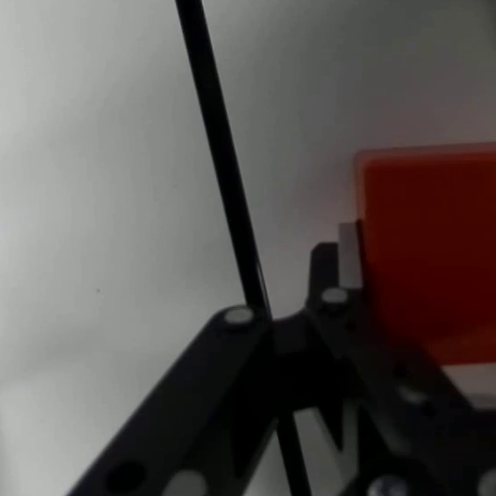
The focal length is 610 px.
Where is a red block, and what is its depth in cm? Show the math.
Pixel: (469, 208)
Edges: (468, 145), (480, 361)
Apparent size = √((480 - 468)² + (361 - 145)²) = 216 px
Real size ≈ 5.2 cm
Distance from the camera = focal length · real size / apparent size = 610 · 5.2 / 216 = 14.7 cm
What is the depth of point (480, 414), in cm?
8.6
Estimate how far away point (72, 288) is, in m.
0.188
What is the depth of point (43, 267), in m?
0.187
